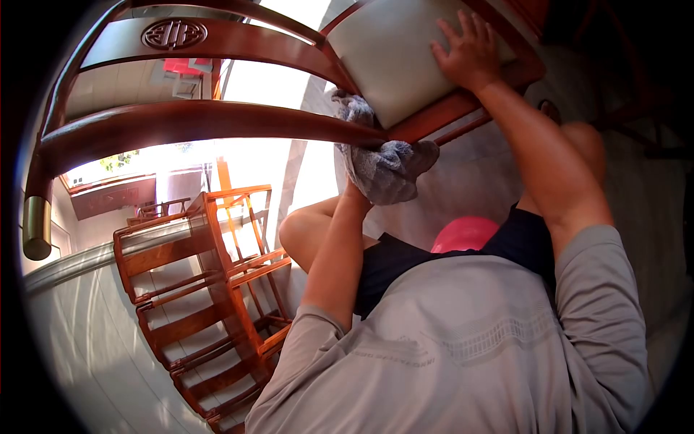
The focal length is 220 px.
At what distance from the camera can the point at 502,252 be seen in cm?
35.4

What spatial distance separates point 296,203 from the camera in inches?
44.88

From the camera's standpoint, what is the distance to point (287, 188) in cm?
116.9

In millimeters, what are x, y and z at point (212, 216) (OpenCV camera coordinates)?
(-714, -46, 910)

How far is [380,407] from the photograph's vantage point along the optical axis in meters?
0.160

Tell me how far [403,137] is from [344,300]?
1.055 ft

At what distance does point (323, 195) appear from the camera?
42.31 inches

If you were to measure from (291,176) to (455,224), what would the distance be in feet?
2.780

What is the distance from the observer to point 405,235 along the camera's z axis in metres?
0.903

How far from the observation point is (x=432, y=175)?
2.627ft

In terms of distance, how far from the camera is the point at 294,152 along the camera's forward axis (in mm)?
1083

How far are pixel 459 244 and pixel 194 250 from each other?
55.53 inches

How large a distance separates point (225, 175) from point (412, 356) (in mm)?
1741

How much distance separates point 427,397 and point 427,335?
8.5cm

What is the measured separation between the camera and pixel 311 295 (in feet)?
1.201

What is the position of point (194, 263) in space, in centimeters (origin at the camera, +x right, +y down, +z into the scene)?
(-104.8, 23.8, 111.3)

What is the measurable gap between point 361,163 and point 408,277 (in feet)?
0.709

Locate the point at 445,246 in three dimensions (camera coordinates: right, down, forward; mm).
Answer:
(277, 63, 680)
